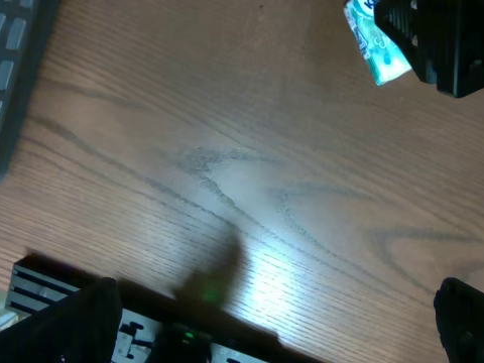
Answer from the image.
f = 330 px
<question>Vertically, in the gripper's view, how far is the teal packet from the jaws' center line?</question>
<answer>up: 4.7 centimeters</answer>
<question>My fingers vs the teal packet: how far apart, left to right?</question>
<answer>right: 9.5 centimeters</answer>
<question>How far does the arm still need to advance before the fingertips are even with the teal packet?</question>
<answer>23.0 centimeters</answer>
